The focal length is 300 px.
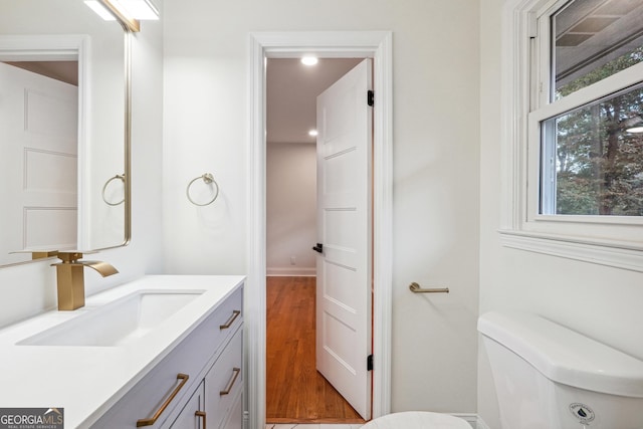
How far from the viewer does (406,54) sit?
1.60 metres

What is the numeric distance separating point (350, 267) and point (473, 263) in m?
0.69

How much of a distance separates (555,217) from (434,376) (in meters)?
1.02

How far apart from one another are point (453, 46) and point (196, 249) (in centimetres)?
176

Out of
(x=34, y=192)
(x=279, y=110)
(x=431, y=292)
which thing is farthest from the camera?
(x=279, y=110)

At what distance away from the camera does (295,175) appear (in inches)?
209

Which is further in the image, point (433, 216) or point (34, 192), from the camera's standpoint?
point (433, 216)

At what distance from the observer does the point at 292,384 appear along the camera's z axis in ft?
6.86

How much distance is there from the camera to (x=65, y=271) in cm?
98

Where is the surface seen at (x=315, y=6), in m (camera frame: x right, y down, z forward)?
(-0.03, -1.11, 1.60)

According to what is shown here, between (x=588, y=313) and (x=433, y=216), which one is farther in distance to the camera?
(x=433, y=216)

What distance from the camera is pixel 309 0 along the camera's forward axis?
1.60 meters

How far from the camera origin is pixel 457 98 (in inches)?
63.3

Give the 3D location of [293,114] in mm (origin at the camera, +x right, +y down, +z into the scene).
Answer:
(-349, -1271, 3801)

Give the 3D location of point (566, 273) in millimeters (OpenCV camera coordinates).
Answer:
(879, 213, 1079)

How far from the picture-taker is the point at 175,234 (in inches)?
64.2

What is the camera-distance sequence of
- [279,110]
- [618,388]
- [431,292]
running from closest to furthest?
1. [618,388]
2. [431,292]
3. [279,110]

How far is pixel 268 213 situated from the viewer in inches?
210

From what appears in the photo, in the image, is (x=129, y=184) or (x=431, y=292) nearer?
(x=129, y=184)

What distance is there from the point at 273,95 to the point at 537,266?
9.31 feet

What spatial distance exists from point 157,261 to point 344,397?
141 cm

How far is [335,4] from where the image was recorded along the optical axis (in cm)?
160

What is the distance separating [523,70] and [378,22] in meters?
0.76
